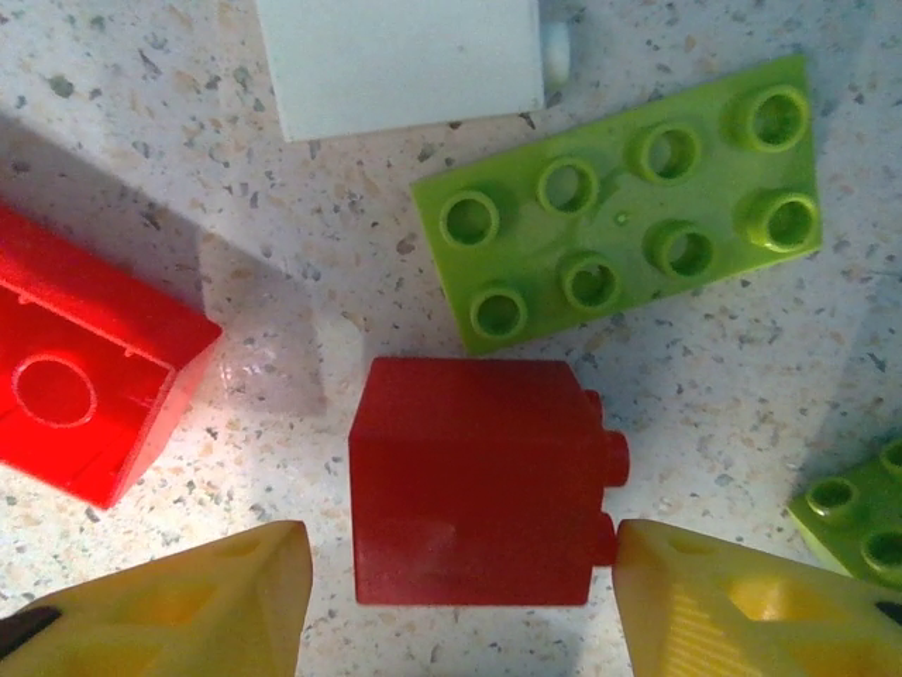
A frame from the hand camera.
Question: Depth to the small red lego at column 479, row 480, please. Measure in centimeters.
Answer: 8.2 centimeters

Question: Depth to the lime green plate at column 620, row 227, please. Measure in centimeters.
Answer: 9.0 centimeters

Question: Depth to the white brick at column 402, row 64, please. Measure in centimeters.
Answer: 7.7 centimeters

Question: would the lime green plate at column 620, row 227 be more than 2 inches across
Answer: No

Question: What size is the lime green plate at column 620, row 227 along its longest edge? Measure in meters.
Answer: 0.063 meters

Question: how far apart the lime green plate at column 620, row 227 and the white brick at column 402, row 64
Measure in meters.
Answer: 0.042 meters

